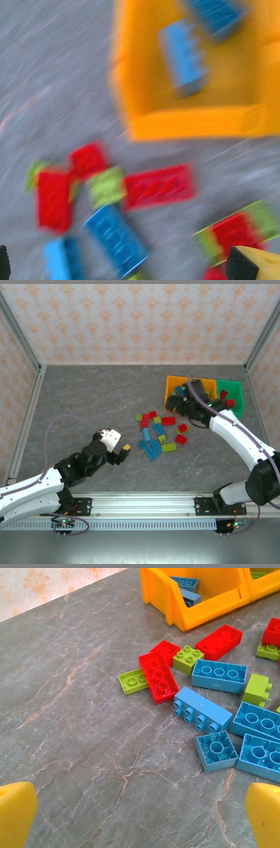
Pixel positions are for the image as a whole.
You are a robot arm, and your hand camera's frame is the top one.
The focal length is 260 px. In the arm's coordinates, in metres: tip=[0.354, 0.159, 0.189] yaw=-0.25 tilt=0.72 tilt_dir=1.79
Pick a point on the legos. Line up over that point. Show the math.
Legos: at (117, 235)
Spot straight below the gripper: (184, 225)
Offset right in the picture ≈ -0.059 m
Offset up in the picture ≈ -0.010 m
Picture right, in the arm's axes = (cos(yaw), sin(yaw)) = (cos(-0.25), sin(-0.25)) = (0.969, -0.247)
Picture up, in the arm's axes = (-sin(yaw), cos(yaw)) = (0.247, 0.969)
Move = offset right × picture right + offset up × picture up = -0.059 × (0.969, -0.247) + (-0.010) × (0.247, 0.969) = (-0.060, 0.005) m
Target = tip + move = (0.354, 0.159) + (-0.060, 0.005) = (0.294, 0.164) m
Distance to move = √((-0.060)² + 0.005²) = 0.060 m
Lined up before moving (within 0.02 m)? 0.060 ≥ 0.02, so no
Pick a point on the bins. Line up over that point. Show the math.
Bins: at (194, 121)
Spot straight below the gripper: (184, 225)
Offset right in the picture ≈ 0.020 m
Offset up in the picture ≈ 0.089 m
Picture right, in the arm's axes = (cos(yaw), sin(yaw)) = (cos(-0.25), sin(-0.25)) = (0.969, -0.247)
Picture up, in the arm's axes = (-sin(yaw), cos(yaw)) = (0.247, 0.969)
Move = offset right × picture right + offset up × picture up = 0.020 × (0.969, -0.247) + 0.089 × (0.247, 0.969) = (0.041, 0.081) m
Target = tip + move = (0.354, 0.159) + (0.041, 0.081) = (0.395, 0.240) m
Distance to move = √(0.041² + 0.081²) = 0.091 m
Lined up before moving (within 0.02 m)? 0.091 ≥ 0.02, so no
